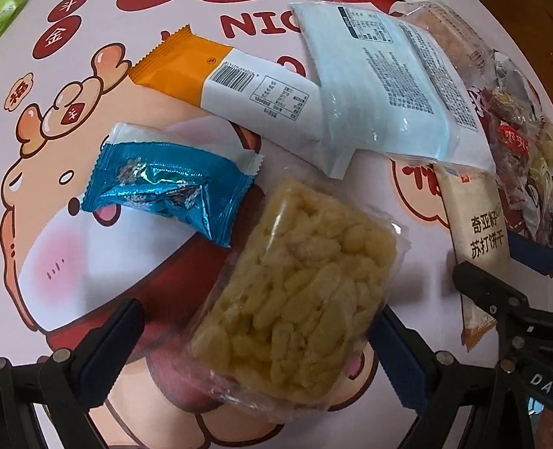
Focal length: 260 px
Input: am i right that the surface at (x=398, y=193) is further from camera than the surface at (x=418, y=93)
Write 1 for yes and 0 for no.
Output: 1
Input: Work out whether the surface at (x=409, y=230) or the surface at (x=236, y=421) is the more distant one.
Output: surface at (x=409, y=230)
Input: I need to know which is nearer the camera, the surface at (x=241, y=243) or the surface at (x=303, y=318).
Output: surface at (x=303, y=318)
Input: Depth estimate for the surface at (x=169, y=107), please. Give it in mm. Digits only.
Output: 129
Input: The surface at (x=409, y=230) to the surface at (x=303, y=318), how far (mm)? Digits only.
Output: 89
